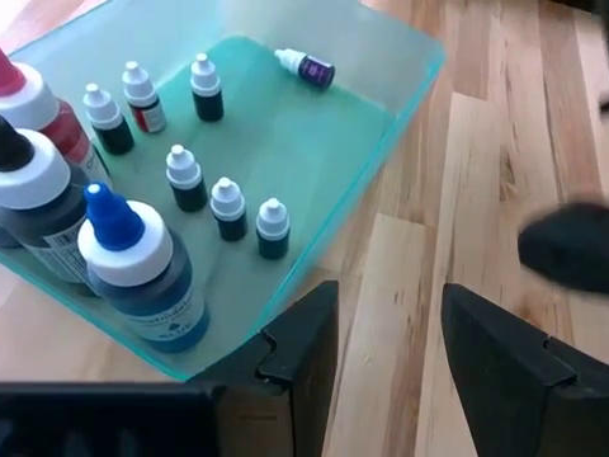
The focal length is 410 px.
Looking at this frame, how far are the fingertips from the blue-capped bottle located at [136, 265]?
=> 9.1 cm.
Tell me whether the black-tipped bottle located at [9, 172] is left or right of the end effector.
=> Left.
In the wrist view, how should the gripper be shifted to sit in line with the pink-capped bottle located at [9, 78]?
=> Left by 14.8 cm; up by 5.8 cm.
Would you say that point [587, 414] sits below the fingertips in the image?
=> Yes.
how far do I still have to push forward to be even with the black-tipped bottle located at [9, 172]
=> 4.6 cm.
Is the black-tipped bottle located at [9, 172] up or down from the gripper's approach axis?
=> Up.
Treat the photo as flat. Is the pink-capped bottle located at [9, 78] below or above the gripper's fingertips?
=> Above.
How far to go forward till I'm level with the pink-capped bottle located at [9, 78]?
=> 7.3 cm.
